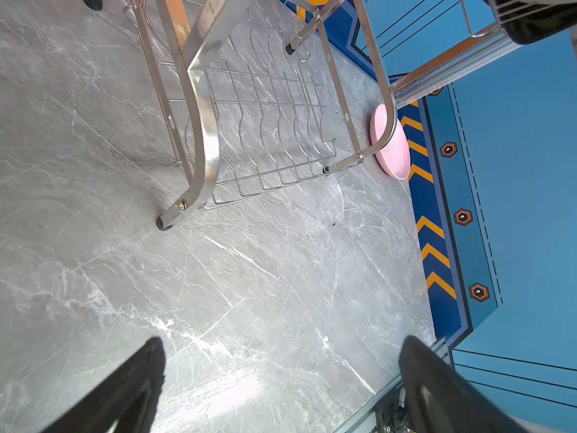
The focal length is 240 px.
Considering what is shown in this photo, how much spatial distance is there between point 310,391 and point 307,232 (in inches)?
8.64

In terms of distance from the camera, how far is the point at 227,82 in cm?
34.9

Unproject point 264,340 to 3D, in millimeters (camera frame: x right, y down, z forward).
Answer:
(-32, 150, 319)

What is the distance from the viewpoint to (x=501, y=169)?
65.8 centimetres

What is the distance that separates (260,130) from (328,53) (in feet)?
0.562

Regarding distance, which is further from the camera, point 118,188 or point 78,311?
point 118,188

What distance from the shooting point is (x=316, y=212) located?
43.3 cm

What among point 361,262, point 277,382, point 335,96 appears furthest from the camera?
point 335,96

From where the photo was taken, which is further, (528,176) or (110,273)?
(528,176)

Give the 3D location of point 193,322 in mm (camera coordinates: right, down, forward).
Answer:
(-103, 107, 263)

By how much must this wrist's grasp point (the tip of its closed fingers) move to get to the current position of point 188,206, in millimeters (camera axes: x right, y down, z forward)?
(-76, -56, 92)

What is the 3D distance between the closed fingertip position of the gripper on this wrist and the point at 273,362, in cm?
26.3

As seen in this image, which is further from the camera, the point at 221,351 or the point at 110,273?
the point at 221,351

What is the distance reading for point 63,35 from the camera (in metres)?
0.225

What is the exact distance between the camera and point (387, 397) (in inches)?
18.57

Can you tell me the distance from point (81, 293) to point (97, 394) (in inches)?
7.47

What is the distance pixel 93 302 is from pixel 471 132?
90.9 centimetres

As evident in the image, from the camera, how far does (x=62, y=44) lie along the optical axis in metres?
0.224

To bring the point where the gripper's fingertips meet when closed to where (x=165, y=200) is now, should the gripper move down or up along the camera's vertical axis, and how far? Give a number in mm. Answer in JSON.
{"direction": "up", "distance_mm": 66}

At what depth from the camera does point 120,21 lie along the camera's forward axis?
26.3 cm

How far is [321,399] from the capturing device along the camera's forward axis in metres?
0.369

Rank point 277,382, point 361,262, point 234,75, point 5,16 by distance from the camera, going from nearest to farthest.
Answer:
point 5,16 < point 277,382 < point 234,75 < point 361,262

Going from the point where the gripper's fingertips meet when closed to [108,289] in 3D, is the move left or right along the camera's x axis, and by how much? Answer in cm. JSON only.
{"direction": "left", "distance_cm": 16.1}

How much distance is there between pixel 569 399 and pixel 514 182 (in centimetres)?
47.3

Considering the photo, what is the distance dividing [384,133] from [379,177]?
0.273m

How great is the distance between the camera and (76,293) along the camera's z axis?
20.4cm

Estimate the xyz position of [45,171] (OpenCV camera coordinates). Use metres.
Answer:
(-0.207, -0.036, 0.202)
